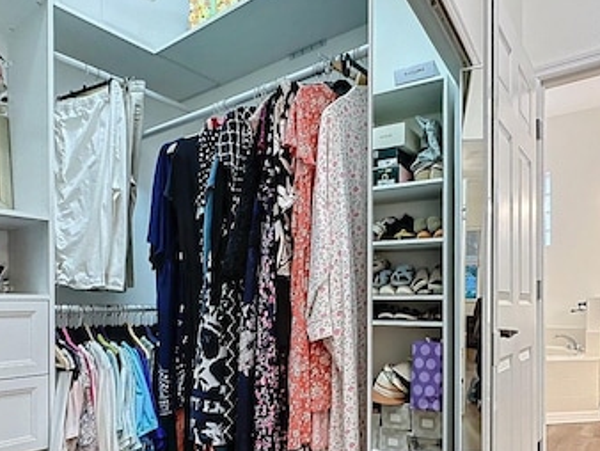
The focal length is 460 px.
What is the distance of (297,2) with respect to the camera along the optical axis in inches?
65.4

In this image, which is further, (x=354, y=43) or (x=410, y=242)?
(x=354, y=43)

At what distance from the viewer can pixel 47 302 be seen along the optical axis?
5.01 feet

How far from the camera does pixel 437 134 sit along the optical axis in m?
1.16

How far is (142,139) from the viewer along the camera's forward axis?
218 centimetres

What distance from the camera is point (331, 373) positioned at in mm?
1161

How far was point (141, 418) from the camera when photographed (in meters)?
1.55

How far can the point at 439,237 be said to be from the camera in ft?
3.63

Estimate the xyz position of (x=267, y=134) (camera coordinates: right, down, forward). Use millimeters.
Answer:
(-83, -248, 1404)

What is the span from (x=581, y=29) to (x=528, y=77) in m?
0.46

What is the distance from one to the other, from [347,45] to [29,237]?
1298mm

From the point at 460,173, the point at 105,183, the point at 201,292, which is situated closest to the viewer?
the point at 460,173

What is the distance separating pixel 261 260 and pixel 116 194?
77 cm

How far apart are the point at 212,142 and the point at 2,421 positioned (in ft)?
3.40

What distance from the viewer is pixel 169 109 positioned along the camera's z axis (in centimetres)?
236

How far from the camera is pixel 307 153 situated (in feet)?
4.22

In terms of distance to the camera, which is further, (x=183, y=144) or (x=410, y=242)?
(x=183, y=144)

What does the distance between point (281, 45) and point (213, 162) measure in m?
0.69

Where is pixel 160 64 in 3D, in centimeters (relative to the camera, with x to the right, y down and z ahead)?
(-54, -62, 207)

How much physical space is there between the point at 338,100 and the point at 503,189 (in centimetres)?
50

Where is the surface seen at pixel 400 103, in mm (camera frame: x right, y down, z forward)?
(261, -294, 1200)

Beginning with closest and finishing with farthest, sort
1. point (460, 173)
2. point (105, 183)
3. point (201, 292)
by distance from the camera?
point (460, 173) < point (201, 292) < point (105, 183)

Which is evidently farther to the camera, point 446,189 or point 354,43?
point 354,43
